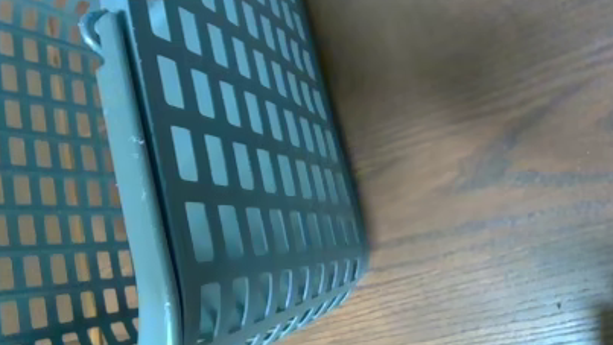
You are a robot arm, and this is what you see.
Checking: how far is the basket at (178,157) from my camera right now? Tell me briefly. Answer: Relative to the camera, the basket at (178,157) sits at a depth of 0.190 meters.
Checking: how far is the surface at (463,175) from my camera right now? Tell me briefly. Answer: Relative to the camera, the surface at (463,175) sits at a depth of 0.383 meters.
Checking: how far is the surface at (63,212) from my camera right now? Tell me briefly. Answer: Relative to the camera, the surface at (63,212) sits at a depth of 0.378 meters.
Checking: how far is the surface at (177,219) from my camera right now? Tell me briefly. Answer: Relative to the camera, the surface at (177,219) sits at a depth of 0.174 meters.
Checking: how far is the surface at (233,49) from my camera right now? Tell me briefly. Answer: Relative to the camera, the surface at (233,49) sits at a depth of 0.290 meters.
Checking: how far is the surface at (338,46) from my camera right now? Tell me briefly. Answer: Relative to the camera, the surface at (338,46) sits at a depth of 0.449 meters.
